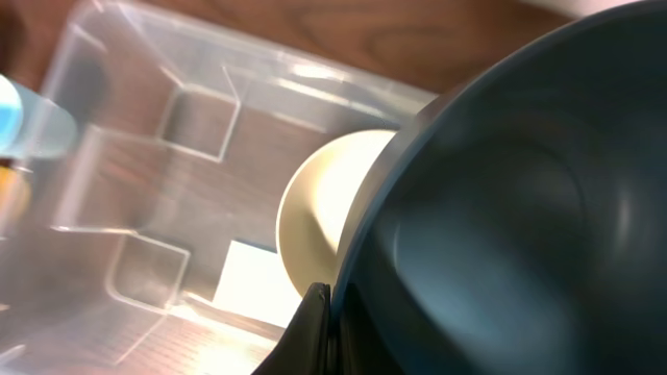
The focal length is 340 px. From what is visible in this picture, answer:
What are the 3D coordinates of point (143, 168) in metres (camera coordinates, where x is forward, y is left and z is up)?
(0.365, 0.203, 0.019)

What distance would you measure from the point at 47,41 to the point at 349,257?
466 mm

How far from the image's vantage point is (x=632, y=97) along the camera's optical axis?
0.394 feet

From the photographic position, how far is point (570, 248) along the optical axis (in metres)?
0.14

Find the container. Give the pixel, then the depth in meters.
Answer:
[136,198], 0.364 meters

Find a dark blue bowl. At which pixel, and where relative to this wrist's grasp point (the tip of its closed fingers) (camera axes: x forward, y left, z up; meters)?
(501, 208), offset (0.044, -0.071, 0.025)

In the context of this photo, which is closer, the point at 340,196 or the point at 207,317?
the point at 340,196

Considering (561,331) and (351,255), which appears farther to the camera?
(561,331)

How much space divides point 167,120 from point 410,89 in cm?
26.7

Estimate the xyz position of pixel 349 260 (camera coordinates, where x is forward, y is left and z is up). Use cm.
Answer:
(8.1, -0.5, -1.8)

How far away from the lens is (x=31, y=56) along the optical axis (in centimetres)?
37.0

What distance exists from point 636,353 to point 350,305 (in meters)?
0.14

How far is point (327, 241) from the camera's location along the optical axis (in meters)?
0.30

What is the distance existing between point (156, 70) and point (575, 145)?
1.277 feet

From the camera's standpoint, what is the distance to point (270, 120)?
1.193 feet

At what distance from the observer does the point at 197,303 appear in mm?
355

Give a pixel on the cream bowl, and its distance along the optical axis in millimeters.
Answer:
(314, 225), 299 millimeters

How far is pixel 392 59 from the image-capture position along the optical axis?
36.8cm

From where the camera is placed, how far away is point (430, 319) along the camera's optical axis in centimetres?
13.8

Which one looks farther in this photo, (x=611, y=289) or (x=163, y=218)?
(x=163, y=218)
